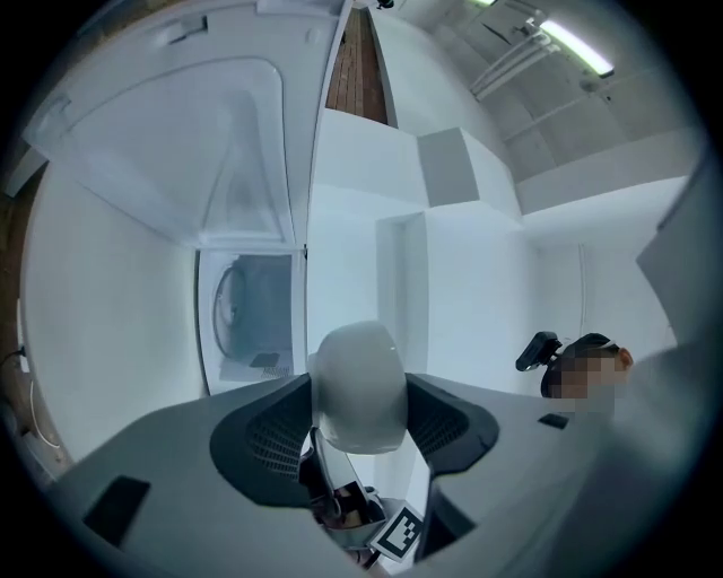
Estimate the camera's range to the spot at (433, 404). (Unit: centimetres) Answer in a sentence.
In camera coordinates, the spot at (433, 404) has a depth of 7.1 cm.
Estimate the distance that separates the spot at (381, 262) and the spot at (332, 325). (Unit: centimetres) Answer in a sentence.
The actual distance between the spot at (381, 262) and the spot at (332, 325) is close to 33.9 cm.
Would the spot at (298, 177) be more than 6 cm from the camera in this shot?
yes
